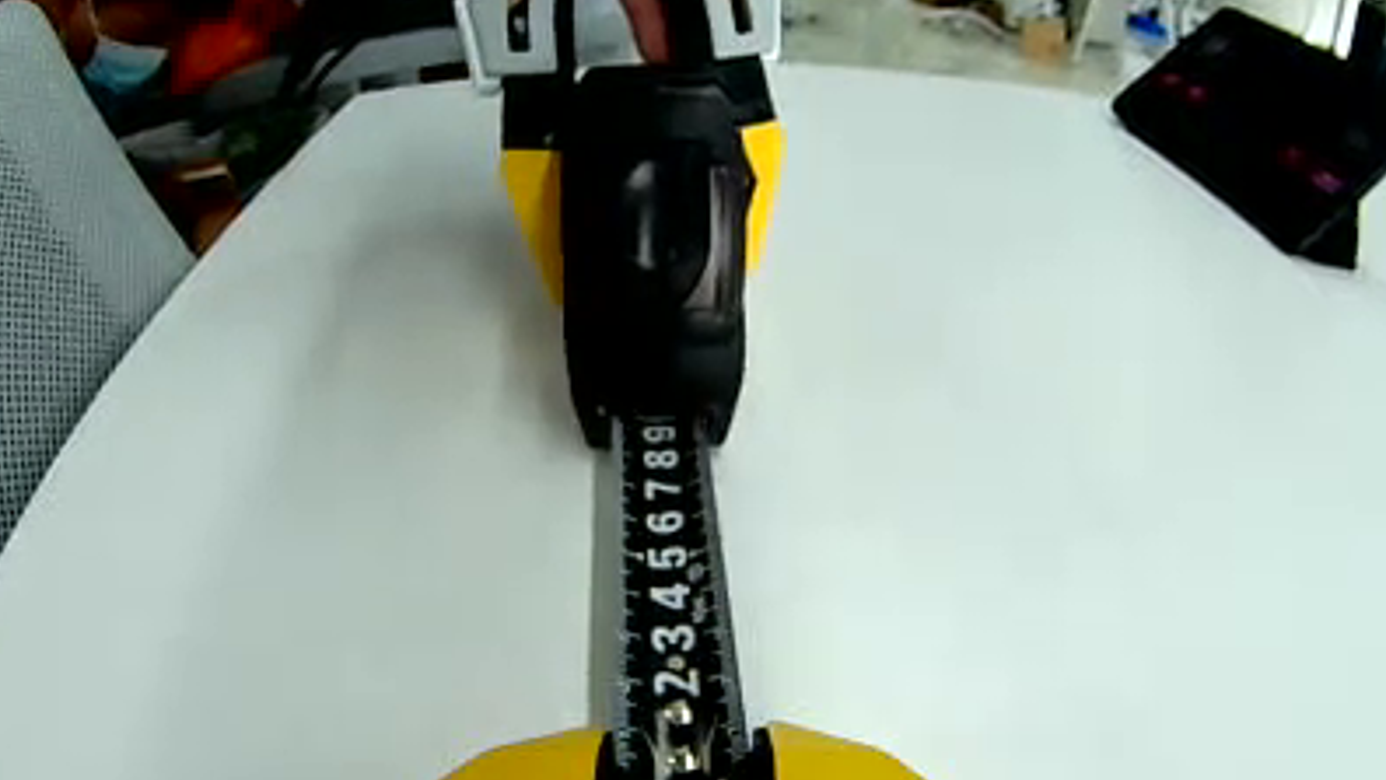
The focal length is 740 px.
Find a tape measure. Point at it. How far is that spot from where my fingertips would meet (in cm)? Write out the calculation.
Where the fingertips would meet: pixel (709, 697), depth ≈ 12.5 cm
Tape measure: pixel (680, 704), depth ≈ 11.9 cm
Forward = object depth - fingertip depth = 11.9 - 12.5 = -0.6 cm
Right of the fingertips ≈ -0.5 cm
Down from the fingertips ≈ -0.2 cm
Distance = √(forward² + right² + down²) = √((-0.6)² + (-0.5)² + (-0.2)²) = 0.8 cm
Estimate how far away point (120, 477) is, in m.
0.173
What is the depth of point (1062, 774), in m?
0.116
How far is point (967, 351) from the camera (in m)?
0.235
